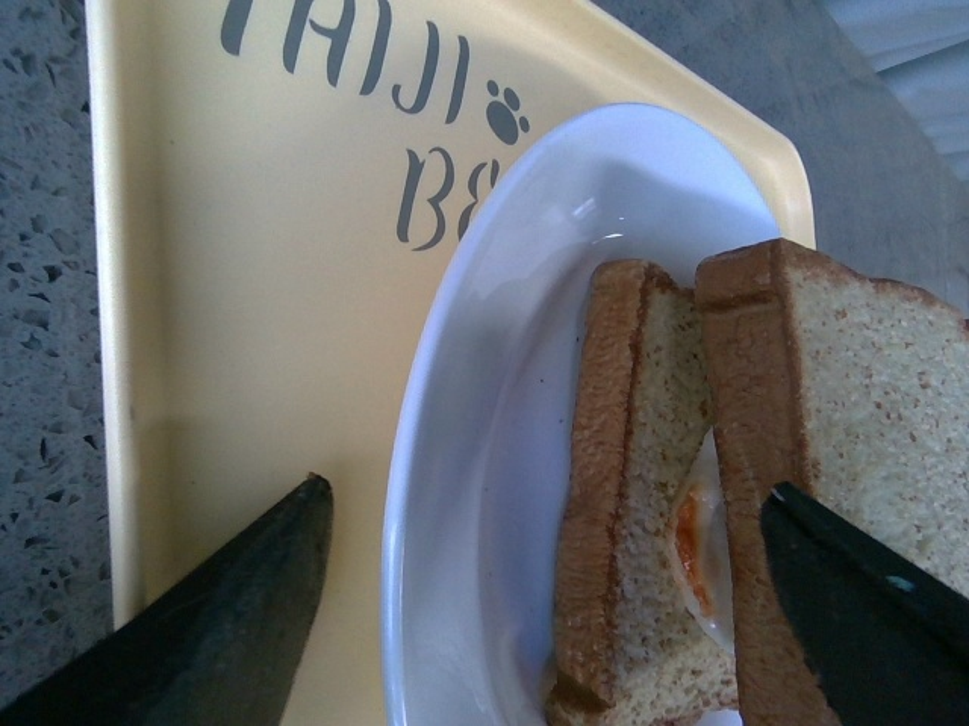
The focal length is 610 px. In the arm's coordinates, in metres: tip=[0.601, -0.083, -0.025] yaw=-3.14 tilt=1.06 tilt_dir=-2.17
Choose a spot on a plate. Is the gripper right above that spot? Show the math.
Plate: pixel (627, 180)
Where the gripper would land: (468, 500)
Offset right in the image ≈ 0.029 m
Offset up in the image ≈ 0.074 m
Image right, in the arm's axes = (cos(yaw), sin(yaw)) = (cos(-3.14), sin(-3.14)) = (-1.000, -0.002)
Image up, in the arm's axes = (-sin(yaw), cos(yaw)) = (0.002, -1.000)
Move = offset right × image right + offset up × image up = 0.029 × (-1.000, -0.002) + 0.074 × (0.002, -1.000) = (-0.029, -0.074) m
New position = tip + move = (0.601, -0.083) + (-0.029, -0.074) = (0.572, -0.157) m
Distance to move = √((-0.029)² + (-0.074)²) = 0.079 m
Lined up (within 0.02 m)? 0.079 ≥ 0.02, so no
